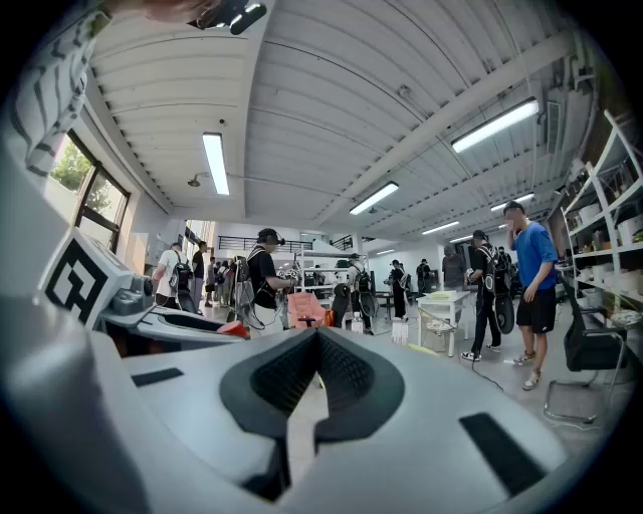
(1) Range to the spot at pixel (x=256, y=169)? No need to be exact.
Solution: 218 centimeters
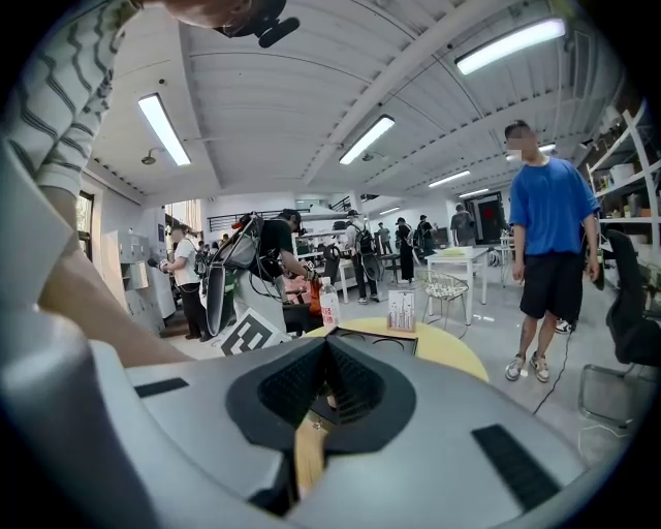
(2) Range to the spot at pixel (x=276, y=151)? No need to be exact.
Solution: 233 centimeters
